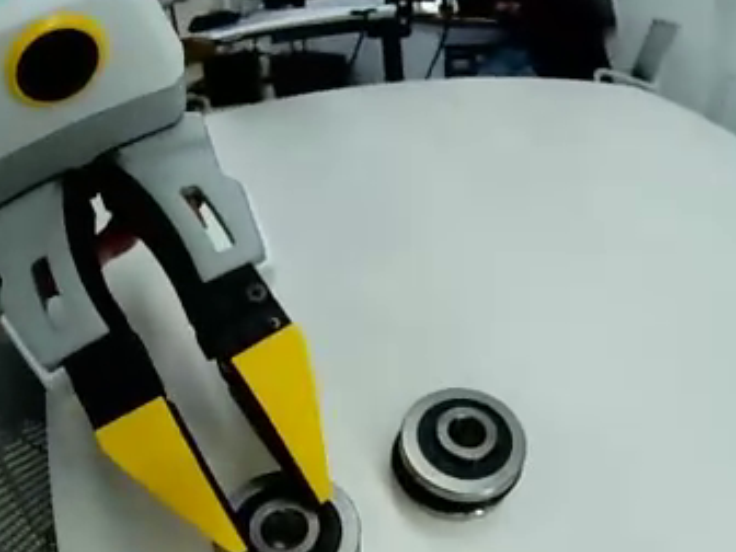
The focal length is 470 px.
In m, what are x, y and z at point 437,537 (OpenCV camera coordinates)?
(0.024, 0.080, 0.128)

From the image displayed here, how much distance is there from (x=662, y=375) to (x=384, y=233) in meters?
0.176

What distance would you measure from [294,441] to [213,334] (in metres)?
0.037

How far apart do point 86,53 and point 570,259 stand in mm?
261

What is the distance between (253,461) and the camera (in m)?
0.150

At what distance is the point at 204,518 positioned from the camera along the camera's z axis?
0.101m

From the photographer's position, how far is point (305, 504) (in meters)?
0.117

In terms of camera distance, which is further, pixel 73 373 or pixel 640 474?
pixel 640 474

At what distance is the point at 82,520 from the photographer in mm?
122

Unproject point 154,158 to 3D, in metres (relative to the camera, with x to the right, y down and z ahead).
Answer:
(-0.064, -0.039, 0.130)

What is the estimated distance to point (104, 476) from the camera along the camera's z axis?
13.8 centimetres

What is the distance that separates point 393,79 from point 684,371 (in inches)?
27.57

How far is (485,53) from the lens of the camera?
182.1 cm

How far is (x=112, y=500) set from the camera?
130 millimetres

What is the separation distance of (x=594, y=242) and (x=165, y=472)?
284 mm

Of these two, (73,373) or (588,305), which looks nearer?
(73,373)

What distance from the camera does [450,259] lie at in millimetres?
258

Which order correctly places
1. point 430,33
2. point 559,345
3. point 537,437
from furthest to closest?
1. point 430,33
2. point 559,345
3. point 537,437

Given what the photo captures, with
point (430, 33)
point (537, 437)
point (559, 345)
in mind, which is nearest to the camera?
point (537, 437)

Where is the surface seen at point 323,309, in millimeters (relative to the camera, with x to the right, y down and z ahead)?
(-21, 16, 219)

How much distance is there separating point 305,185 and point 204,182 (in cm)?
20.9

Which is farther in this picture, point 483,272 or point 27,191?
point 483,272

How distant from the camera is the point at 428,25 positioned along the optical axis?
1.773 metres
